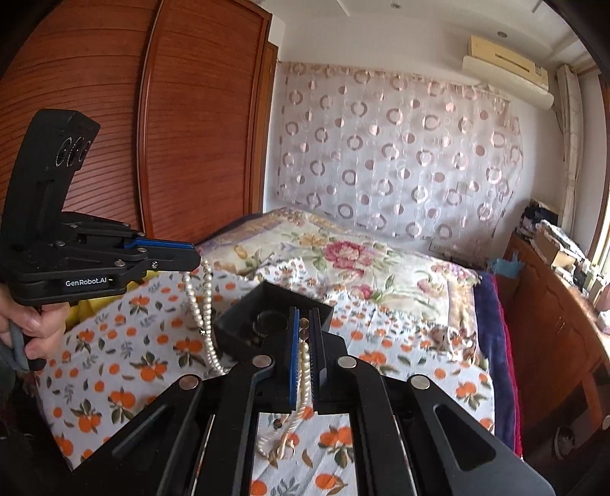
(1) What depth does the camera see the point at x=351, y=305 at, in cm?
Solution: 84.4
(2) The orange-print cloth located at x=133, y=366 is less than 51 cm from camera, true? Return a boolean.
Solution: True
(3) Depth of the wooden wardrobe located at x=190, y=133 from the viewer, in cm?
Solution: 86.1
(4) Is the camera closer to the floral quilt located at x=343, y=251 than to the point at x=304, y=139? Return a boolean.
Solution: True
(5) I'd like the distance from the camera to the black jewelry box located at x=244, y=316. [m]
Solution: 0.349
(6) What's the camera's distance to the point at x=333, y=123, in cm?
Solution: 185.4
